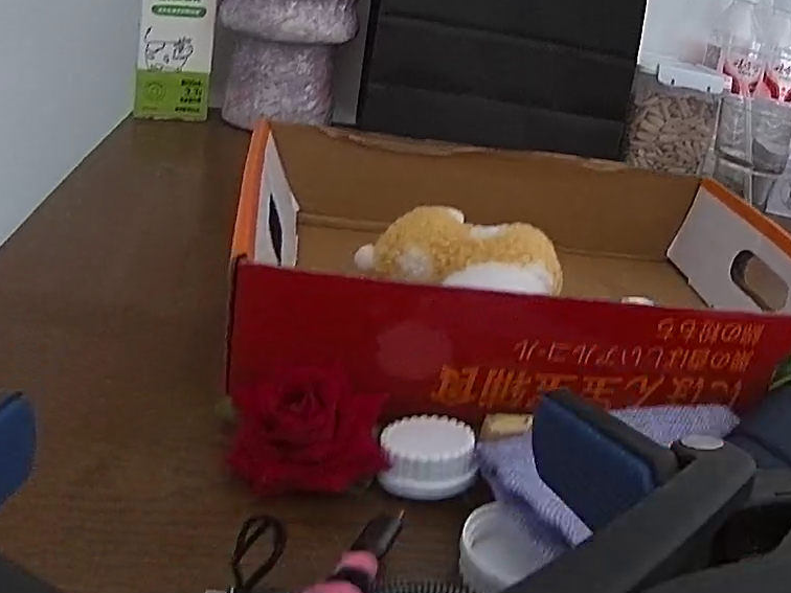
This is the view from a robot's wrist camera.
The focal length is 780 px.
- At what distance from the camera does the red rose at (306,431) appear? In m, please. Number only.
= 0.269
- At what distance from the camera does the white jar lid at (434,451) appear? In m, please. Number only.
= 0.279
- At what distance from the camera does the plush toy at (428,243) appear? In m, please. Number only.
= 0.404
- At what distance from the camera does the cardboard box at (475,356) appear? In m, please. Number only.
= 0.309
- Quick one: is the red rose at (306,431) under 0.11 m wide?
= yep
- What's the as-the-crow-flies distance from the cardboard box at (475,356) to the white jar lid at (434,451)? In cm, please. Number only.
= 4.8
